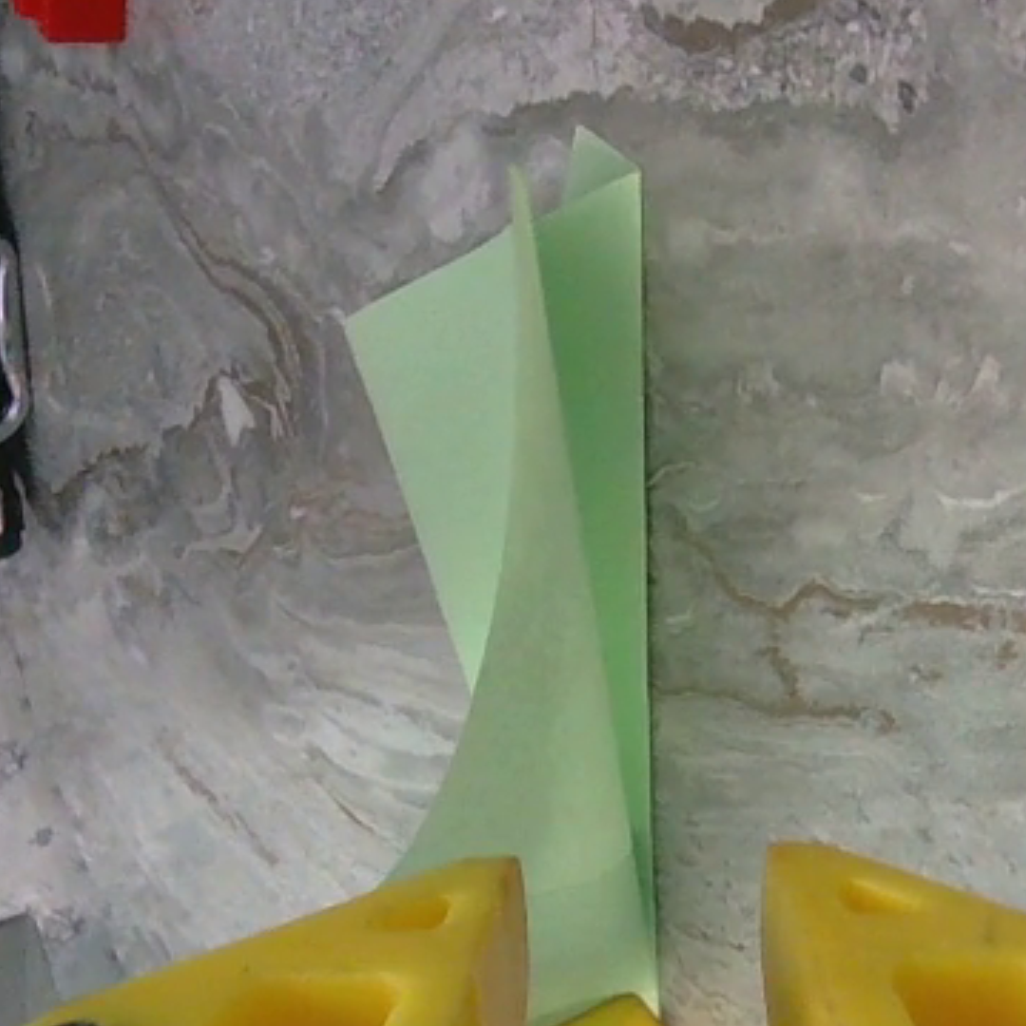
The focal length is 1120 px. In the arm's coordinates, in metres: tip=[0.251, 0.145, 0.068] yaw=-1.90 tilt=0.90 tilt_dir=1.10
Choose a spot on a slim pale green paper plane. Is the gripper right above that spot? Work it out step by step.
Slim pale green paper plane: pixel (537, 608)
Going straight down, the gripper lands at: (1018, 691)
Error right in the image ≈ -0.072 m
Error up in the image ≈ -0.009 m (measured in the arm's xy plane; from this camera angle, the point appears above the landing spot)
Image right, in the arm's axes = (cos(yaw), sin(yaw)) = (cos(-1.90), sin(-1.90)) = (-0.323, -0.946)
Image up, in the arm's axes = (-sin(yaw), cos(yaw)) = (0.946, -0.323)
Move = error right * image right + error up * image up = -0.072 * (-0.323, -0.946) + (-0.009) * (0.946, -0.323) = (0.015, 0.071) m
Goal = tip + move = (0.251, 0.145) + (0.015, 0.071) = (0.266, 0.216) m
Length of the move = sqrt(0.015^2 + 0.071^2) = 0.073 m
Lined up (within 0.02 m)? 0.073 >= 0.02, so no
